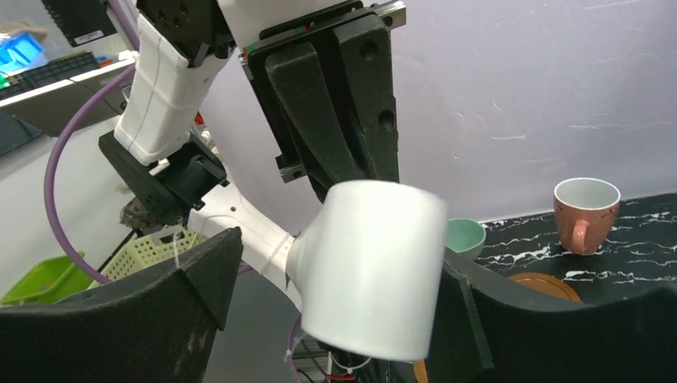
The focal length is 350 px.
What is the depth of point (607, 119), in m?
0.591
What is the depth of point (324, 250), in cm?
9.8
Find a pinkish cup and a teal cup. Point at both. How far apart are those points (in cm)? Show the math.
Pinkish cup: at (587, 211), depth ≈ 48.2 cm
Teal cup: at (463, 235), depth ≈ 60.2 cm
Difference across the image ≈ 14.1 cm
Depth difference = 60.2 - 48.2 = 12.0 cm
Straight-line distance = √(difference across the image² + depth difference²) = √(14.1² + 12.0²) = 18.5 cm
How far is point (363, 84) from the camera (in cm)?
15.1
